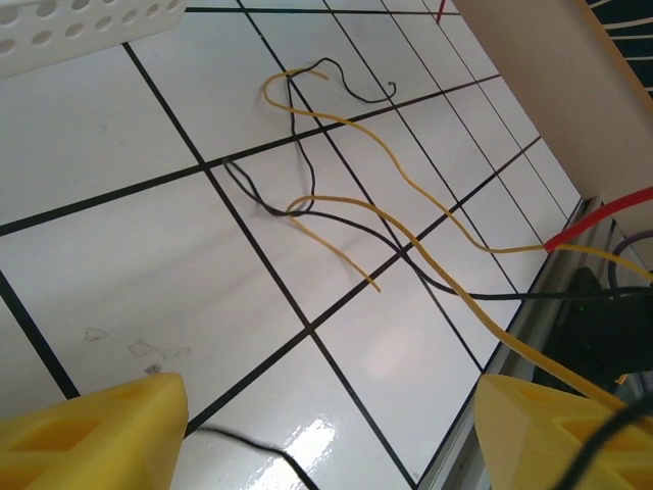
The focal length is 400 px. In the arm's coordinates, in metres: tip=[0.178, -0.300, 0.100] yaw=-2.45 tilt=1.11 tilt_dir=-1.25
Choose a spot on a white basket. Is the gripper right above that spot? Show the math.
White basket: at (42, 33)
Going straight down, the gripper lands at: (193, 429)
Offset right in the picture: about -0.094 m
Offset up in the picture: about 0.135 m
Picture right, in the arm's axes = (cos(yaw), sin(yaw)) = (cos(-2.45), sin(-2.45)) = (-0.770, -0.638)
Picture up, in the arm's axes = (-sin(yaw), cos(yaw)) = (0.638, -0.770)
Move = offset right * picture right + offset up * picture up = -0.094 * (-0.770, -0.638) + 0.135 * (0.638, -0.770) = (0.159, -0.044) m
New position = tip + move = (0.178, -0.300) + (0.159, -0.044) = (0.337, -0.344) m
Distance to move = sqrt(0.159^2 + (-0.044)^2) = 0.165 m
Lined up (within 0.02 m)? 0.165 >= 0.02, so no
